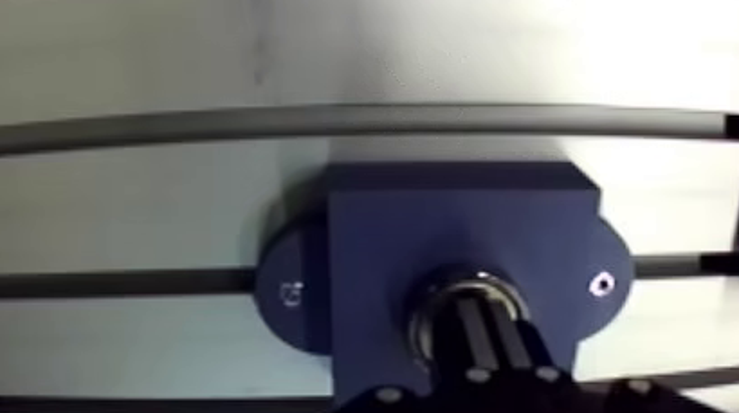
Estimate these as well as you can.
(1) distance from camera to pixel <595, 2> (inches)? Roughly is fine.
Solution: Around 7 in
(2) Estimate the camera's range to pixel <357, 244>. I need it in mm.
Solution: Around 183 mm
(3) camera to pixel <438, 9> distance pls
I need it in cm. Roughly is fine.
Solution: Around 19 cm
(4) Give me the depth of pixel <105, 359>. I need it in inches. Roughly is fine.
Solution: Around 9 in
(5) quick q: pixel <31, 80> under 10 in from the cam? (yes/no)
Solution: Yes
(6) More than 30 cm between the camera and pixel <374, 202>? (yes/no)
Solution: No
